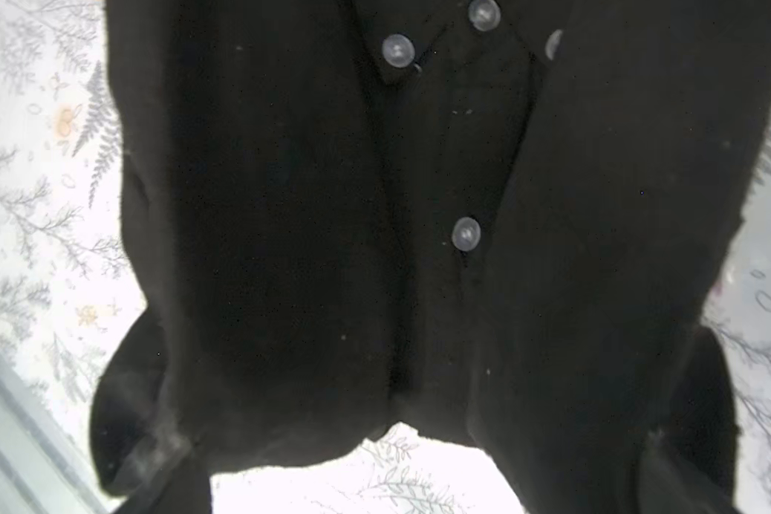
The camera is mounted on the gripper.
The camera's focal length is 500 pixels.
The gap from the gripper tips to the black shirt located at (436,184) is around 10.0 cm.
